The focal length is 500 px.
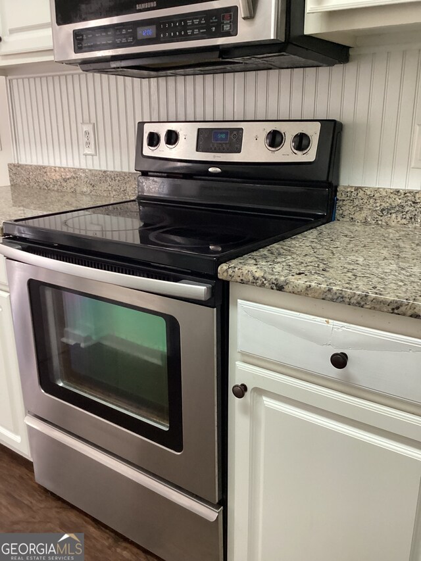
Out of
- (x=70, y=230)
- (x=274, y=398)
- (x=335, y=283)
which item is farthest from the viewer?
(x=70, y=230)

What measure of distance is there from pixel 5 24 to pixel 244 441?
1544 mm

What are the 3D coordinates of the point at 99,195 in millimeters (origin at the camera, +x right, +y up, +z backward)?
(-439, 334, -1955)

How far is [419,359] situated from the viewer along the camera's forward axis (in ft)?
2.64

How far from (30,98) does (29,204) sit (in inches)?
26.2

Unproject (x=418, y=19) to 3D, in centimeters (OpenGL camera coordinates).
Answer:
(41, 51, -98)

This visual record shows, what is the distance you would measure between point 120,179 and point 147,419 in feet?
3.25

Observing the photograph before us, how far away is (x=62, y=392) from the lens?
4.58 feet

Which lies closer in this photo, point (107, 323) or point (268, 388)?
point (268, 388)

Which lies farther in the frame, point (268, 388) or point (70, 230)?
point (70, 230)

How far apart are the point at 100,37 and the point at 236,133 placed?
1.45 feet

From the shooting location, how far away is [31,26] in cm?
159

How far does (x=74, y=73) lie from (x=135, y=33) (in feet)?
2.59

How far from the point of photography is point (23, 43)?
1624 mm

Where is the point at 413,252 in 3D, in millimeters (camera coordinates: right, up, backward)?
(437, 61, -1070)

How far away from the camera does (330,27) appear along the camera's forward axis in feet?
3.49

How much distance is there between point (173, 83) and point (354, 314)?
1138mm

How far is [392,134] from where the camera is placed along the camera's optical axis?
1.29 m

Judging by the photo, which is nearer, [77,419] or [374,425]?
[374,425]

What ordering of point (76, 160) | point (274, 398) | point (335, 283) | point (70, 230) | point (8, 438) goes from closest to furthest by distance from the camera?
point (335, 283) < point (274, 398) < point (70, 230) < point (8, 438) < point (76, 160)

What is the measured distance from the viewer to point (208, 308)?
3.30ft

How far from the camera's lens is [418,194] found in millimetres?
1269

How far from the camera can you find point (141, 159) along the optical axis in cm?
166
